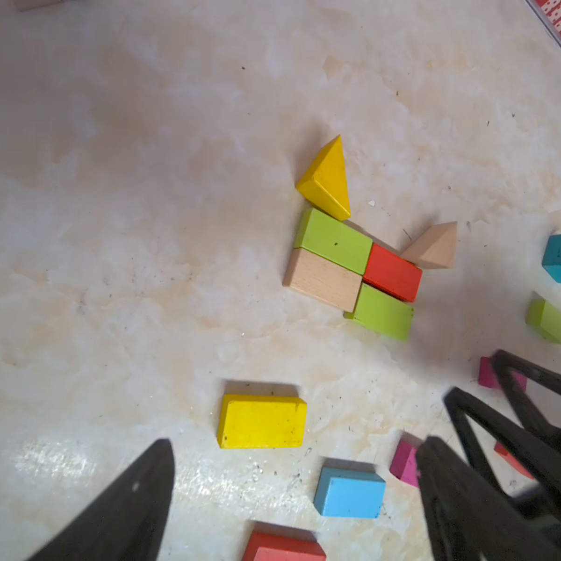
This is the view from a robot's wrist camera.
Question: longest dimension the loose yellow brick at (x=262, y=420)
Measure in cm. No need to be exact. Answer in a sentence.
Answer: Along its longest axis, the loose yellow brick at (x=262, y=420) measures 6 centimeters.

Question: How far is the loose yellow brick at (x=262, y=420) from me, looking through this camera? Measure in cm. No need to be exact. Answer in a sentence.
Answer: Measured from the camera, the loose yellow brick at (x=262, y=420) is 22 centimeters away.

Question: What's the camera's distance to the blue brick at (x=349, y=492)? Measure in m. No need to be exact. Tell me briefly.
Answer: The blue brick at (x=349, y=492) sits 0.25 meters from the camera.

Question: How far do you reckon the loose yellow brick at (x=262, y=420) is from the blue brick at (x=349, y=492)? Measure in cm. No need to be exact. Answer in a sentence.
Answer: Taking depth into account, the loose yellow brick at (x=262, y=420) and the blue brick at (x=349, y=492) are 10 centimeters apart.

